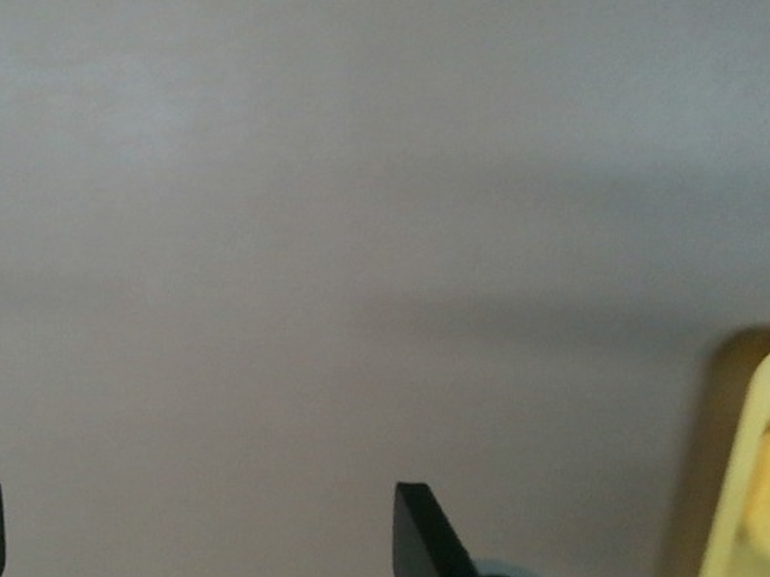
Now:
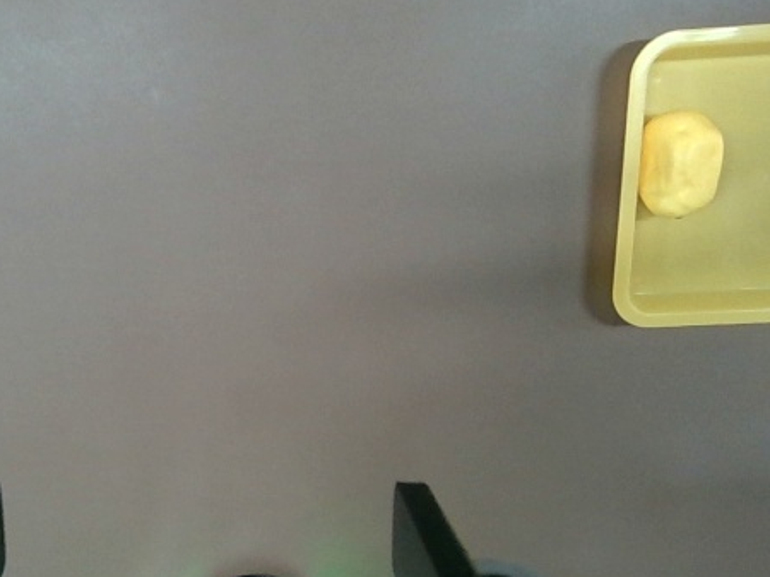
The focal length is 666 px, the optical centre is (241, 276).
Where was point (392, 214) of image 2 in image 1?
[411, 467]
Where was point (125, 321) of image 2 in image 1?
[80, 518]
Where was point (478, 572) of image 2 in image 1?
on the gripper
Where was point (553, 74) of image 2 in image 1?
[644, 342]
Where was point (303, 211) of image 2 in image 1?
[303, 442]
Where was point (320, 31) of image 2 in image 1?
[355, 242]
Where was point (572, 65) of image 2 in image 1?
[671, 336]
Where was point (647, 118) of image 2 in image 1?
[763, 419]
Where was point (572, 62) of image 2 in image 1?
[671, 332]
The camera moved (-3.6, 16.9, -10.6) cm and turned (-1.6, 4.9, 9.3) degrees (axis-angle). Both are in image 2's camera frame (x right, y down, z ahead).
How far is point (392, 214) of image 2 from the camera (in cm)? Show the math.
In image 1: (411, 467)
Lens distortion: small
Without the rotation = (411, 467) rotated by (1.6, -4.9, -9.3) degrees = (377, 419)
Parallax in y = 419 - 214 = 205 px
Pixels from centre = 419 - 276 = 143 px
Depth = (focal length * move down - pixels from centre * move ahead) / parallax = (666 * 16.9 - 143 * (-10.6)) / 205 = (11255.4 - (-1515.8)) / 205 = 12771.2 / 205 = 62.3 cm
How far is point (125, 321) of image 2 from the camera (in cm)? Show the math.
In image 1: (80, 518)
Lens distortion: small
Without the rotation = (80, 518) rotated by (1.6, -4.9, -9.3) degrees = (61, 530)
Parallax in y = 530 - 321 = 209 px
Pixels from centre = 530 - 276 = 254 px
Depth = (focal length * move down - pixels from centre * move ahead) / parallax = (666 * 16.9 - 254 * (-10.6)) / 209 = (11255.4 - (-2692.4)) / 209 = 13947.8 / 209 = 66.7 cm
